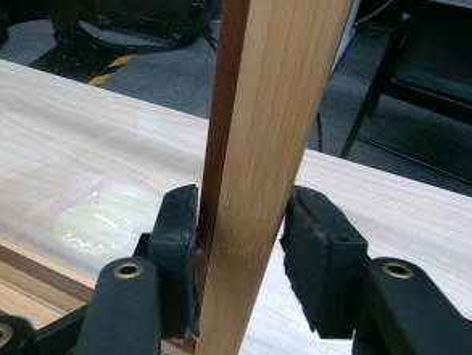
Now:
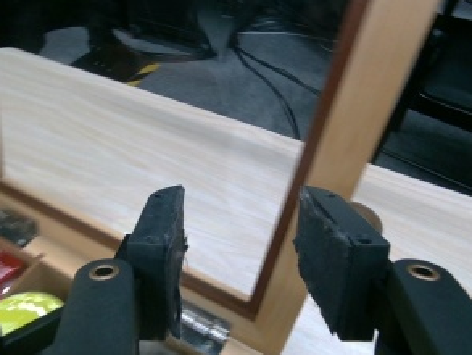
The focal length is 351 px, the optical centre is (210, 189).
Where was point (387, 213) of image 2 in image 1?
[352, 209]
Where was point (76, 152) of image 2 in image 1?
[23, 159]
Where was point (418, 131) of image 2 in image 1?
[391, 115]
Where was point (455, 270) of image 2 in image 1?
[421, 266]
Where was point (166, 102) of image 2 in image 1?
[122, 100]
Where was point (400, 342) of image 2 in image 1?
on the gripper
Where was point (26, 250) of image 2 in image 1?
out of view
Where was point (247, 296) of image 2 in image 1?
hidden
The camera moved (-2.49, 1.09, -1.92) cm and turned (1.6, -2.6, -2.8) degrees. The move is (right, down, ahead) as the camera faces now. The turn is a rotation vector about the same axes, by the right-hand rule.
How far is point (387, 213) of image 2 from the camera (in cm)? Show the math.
Same point in image 1: (352, 209)
Lens distortion: small
Corrected for the turn = (352, 209) rotated by (-1.6, 2.6, 2.8) degrees = (370, 227)
Parallax in x = 370 − 387 = -17 px
Pixels from centre = 370 − 210 = 160 px
Depth = (focal length × move right − pixels from centre × move ahead) ÷ parallax = (351 × (-2.49) − 160 × (-1.92)) ÷ (-17) = (-873.99 − (-307.2)) ÷ (-17) = -566.79 ÷ (-17) = 33.3 cm
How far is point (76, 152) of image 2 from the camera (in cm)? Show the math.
Same point in image 1: (23, 159)
Lens distortion: small
Corrected for the turn = (23, 159) rotated by (-1.6, 2.6, 2.8) degrees = (45, 161)
Parallax in x = 45 − 76 = -31 px
Pixels from centre = 45 − 210 = -165 px
Depth = (focal length × move right − pixels from centre × move ahead) ÷ parallax = (351 × (-2.49) − (-165) × (-1.92)) ÷ (-31) = (-873.99 − 316.8) ÷ (-31) = -1190.79 ÷ (-31) = 38.4 cm
